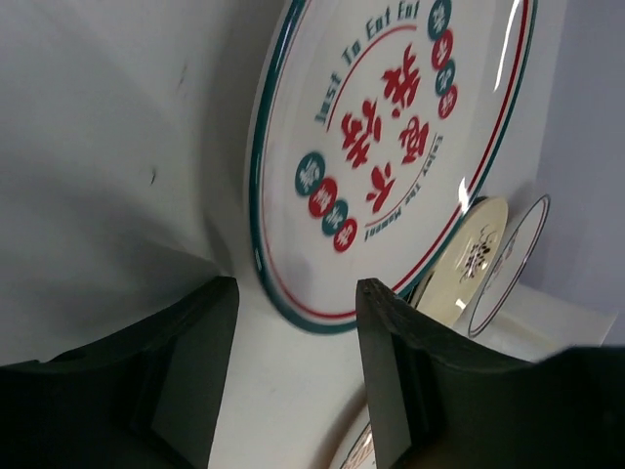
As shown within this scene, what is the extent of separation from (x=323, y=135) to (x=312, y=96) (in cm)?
1.7

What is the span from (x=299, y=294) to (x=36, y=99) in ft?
0.397

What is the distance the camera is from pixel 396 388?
0.084 m

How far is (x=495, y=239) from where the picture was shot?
1.162 feet

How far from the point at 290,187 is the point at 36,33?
0.282 ft

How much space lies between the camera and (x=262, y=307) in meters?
0.173

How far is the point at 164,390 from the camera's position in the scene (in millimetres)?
79

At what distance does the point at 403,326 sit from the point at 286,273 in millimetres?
78

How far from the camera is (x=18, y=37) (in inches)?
3.00

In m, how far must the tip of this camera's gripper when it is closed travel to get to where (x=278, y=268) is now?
0.011

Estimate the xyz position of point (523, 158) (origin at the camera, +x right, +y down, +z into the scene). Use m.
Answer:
(0.219, -0.083, 0.385)

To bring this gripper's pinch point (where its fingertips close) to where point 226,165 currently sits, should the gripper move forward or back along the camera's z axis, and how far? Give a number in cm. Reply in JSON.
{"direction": "back", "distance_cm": 2.4}

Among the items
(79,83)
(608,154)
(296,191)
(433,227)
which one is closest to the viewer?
(79,83)

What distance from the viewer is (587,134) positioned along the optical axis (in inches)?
16.25

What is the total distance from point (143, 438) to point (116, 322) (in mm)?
61

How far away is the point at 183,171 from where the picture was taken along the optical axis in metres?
0.115

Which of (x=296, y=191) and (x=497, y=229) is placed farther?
(x=497, y=229)

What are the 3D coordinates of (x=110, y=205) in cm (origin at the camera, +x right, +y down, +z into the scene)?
(-5.4, -1.0, 10.4)

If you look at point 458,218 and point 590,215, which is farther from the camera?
point 590,215

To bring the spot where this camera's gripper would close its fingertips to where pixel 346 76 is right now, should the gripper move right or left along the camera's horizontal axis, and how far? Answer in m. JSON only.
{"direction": "right", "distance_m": 0.020}

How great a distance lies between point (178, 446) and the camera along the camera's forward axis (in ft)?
0.284

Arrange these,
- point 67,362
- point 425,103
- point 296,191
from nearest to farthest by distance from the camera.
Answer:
point 67,362
point 296,191
point 425,103

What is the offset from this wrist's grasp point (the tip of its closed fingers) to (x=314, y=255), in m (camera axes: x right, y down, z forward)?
(0.008, -0.010, 0.024)

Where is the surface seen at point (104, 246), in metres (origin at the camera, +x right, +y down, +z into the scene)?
(-0.058, 0.002, 0.107)

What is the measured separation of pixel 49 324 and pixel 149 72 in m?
0.074

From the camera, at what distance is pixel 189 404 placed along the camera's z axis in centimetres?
9.5

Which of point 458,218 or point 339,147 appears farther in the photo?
point 458,218
